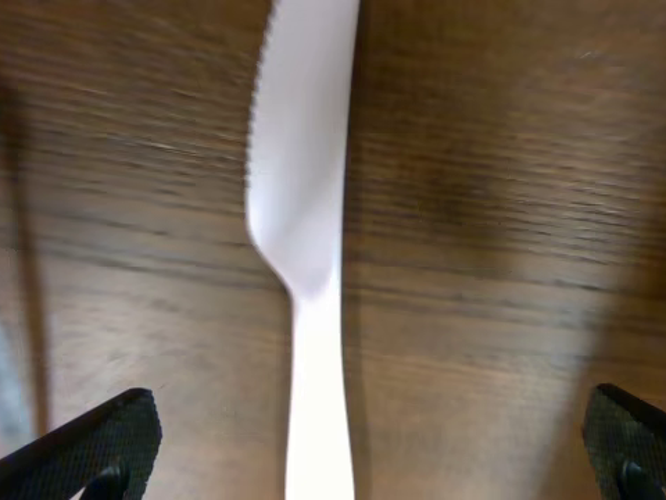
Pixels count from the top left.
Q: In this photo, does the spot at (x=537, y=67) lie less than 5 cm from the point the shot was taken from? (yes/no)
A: no
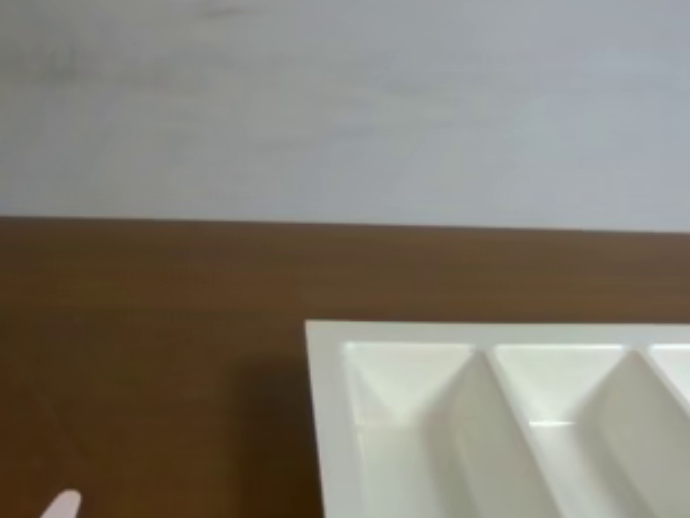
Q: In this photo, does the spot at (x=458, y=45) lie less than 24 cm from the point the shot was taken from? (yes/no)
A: no
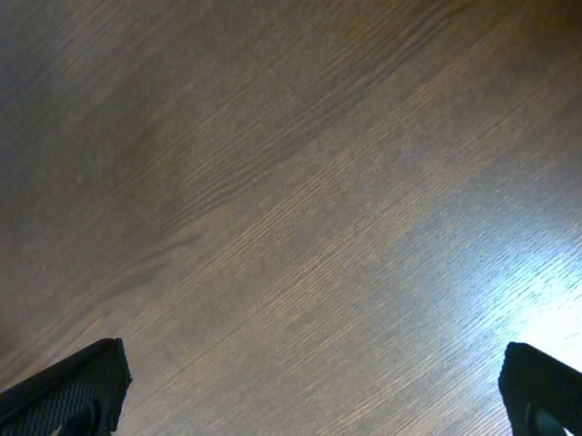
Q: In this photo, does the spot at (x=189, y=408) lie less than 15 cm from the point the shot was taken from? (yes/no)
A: no
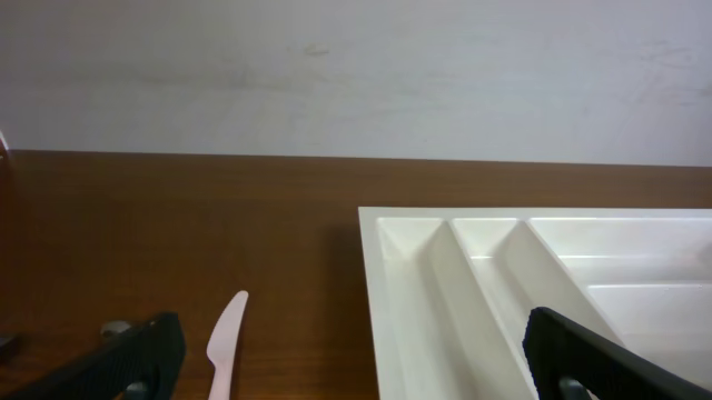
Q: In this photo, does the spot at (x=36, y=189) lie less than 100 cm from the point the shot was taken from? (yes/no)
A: yes
